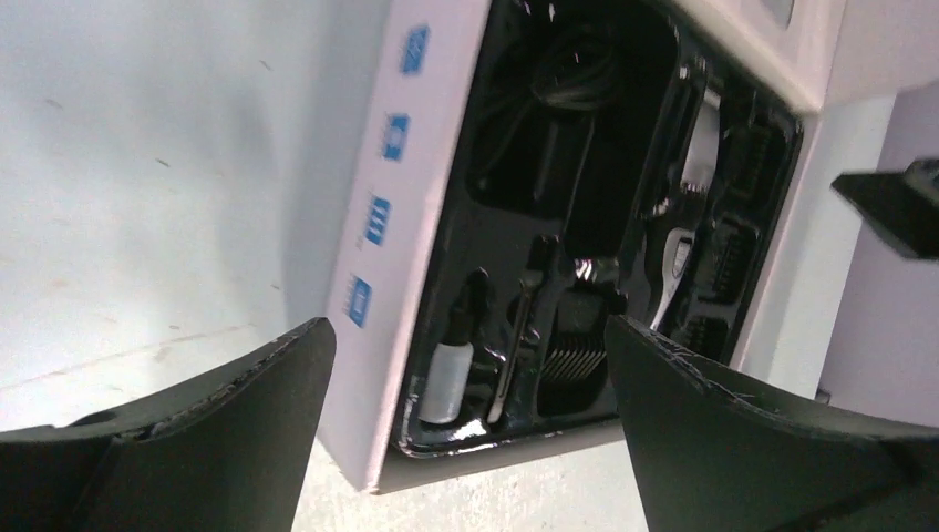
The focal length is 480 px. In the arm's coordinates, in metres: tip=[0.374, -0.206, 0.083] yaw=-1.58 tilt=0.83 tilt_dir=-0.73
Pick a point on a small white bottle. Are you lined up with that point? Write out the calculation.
Small white bottle: at (451, 360)
Where the gripper would land if lowered vertically: (437, 310)
Gap right in the picture ≈ 0.006 m
Gap up in the picture ≈ -0.022 m
Picture right, in the arm's axes = (cos(yaw), sin(yaw)) = (cos(-1.58), sin(-1.58)) = (-0.009, -1.000)
Picture up, in the arm's axes = (-sin(yaw), cos(yaw)) = (1.000, -0.009)
Move = gap right × picture right + gap up × picture up = 0.006 × (-0.009, -1.000) + (-0.022) × (1.000, -0.009) = (-0.022, -0.006) m
Goal = tip + move = (0.374, -0.206) + (-0.022, -0.006) = (0.352, -0.212) m
Length of the move = √((-0.022)² + (-0.006)²) = 0.023 m
Lined up (within 0.02 m)? 0.023 ≥ 0.02, so no
